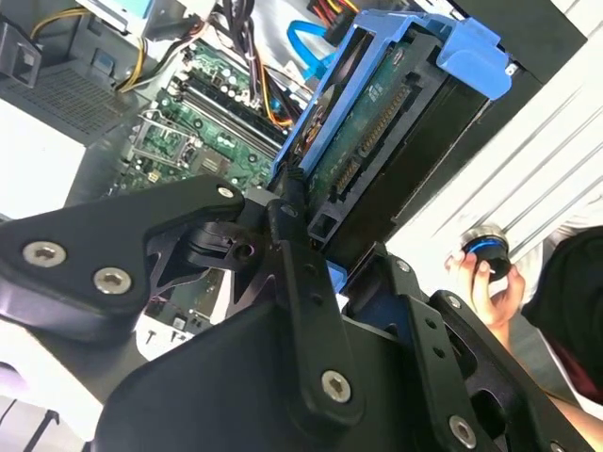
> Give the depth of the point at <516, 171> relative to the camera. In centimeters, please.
about 48.0 cm
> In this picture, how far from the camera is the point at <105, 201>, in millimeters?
about 82 mm
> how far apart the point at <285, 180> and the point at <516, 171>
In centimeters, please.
about 44.1 cm
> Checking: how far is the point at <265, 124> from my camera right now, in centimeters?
about 42.9 cm
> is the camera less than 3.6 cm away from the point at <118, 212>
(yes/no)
no
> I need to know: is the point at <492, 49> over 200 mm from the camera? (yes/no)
no
